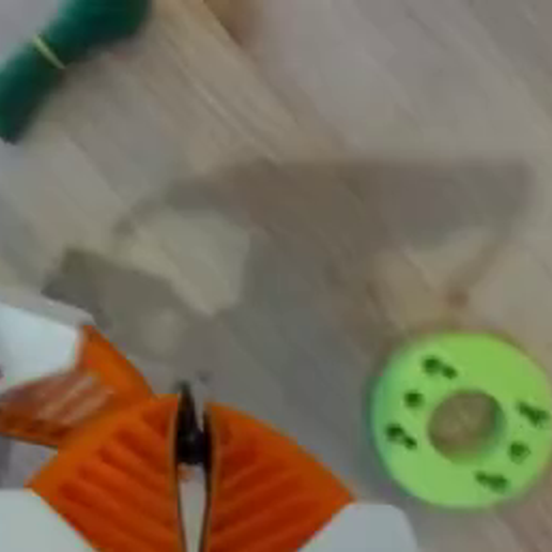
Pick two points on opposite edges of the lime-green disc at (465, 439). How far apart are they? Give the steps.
True size ≈ 9.1 cm
Edges: (465, 334), (465, 508)
Size in the image = 508 − 334 = 174 px
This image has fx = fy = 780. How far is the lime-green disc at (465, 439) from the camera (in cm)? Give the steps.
Distance = focal length × true size / size in the image = 780 × 9.1 / 174 = 40.8 cm
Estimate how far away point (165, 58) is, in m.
0.38
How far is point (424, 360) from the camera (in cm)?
39.2
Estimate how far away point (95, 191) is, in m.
0.40
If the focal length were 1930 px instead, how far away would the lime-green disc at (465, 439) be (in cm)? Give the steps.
Distance = focal length × true size / size in the image = 1930 × 9.1 / 174 = 100.9 cm
